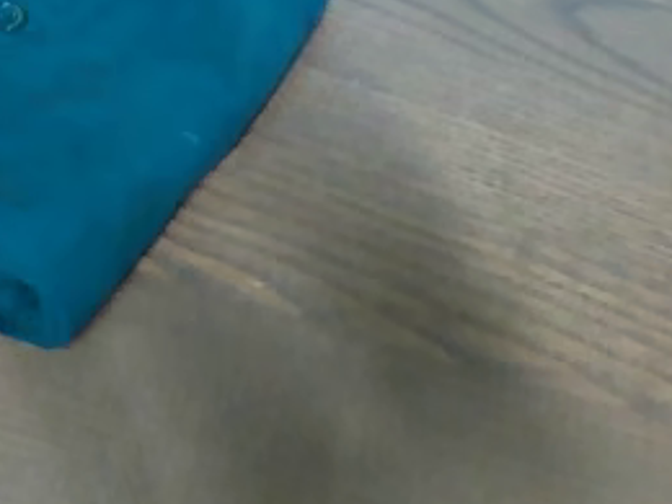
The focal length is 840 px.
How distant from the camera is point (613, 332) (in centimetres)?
39.9

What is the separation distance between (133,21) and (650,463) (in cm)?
31.3

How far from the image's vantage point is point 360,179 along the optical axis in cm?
42.6

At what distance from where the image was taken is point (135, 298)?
1.246 feet

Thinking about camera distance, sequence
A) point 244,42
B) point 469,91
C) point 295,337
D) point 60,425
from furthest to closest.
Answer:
point 469,91, point 244,42, point 295,337, point 60,425

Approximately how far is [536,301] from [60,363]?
21.6cm

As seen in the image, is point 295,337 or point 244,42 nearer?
point 295,337

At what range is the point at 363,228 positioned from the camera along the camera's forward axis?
412 millimetres

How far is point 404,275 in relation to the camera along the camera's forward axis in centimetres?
40.1

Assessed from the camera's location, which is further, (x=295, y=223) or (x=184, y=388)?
(x=295, y=223)

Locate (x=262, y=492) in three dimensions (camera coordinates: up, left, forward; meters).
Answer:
(-0.098, 0.029, 0.342)

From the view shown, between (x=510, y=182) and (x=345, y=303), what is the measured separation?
4.56 inches

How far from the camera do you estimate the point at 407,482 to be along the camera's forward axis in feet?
1.149

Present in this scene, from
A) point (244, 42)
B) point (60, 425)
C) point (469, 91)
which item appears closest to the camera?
point (60, 425)

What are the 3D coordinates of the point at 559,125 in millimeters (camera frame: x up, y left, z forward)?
(70, -124, 461)

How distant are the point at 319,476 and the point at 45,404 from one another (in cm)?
11.4

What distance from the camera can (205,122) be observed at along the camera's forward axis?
1.308ft

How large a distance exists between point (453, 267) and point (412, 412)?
79mm

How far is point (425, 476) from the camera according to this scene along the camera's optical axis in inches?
13.88

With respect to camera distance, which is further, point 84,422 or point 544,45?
point 544,45

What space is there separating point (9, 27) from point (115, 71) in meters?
0.050

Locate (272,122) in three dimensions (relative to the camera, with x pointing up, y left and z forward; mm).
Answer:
(64, 30, 437)

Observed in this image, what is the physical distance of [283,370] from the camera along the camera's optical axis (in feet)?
1.215
